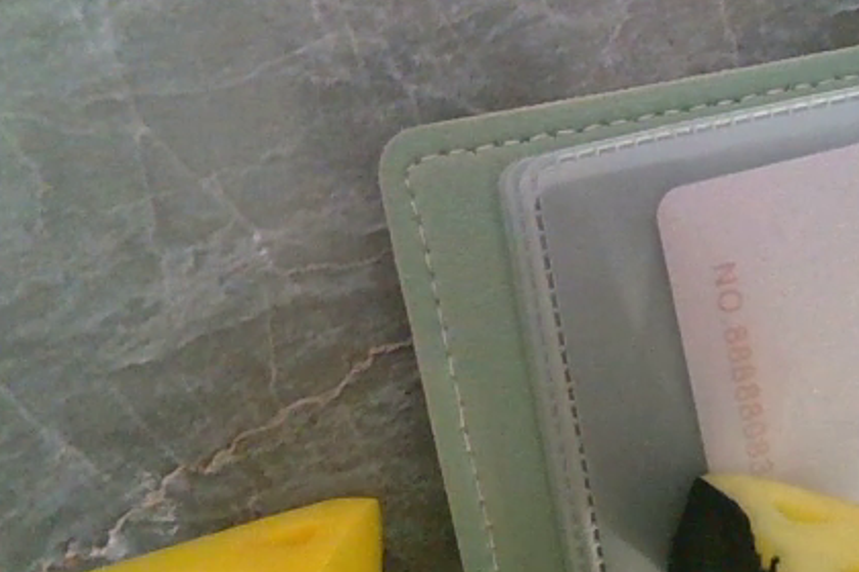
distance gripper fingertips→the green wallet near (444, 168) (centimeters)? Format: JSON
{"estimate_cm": 4.2}
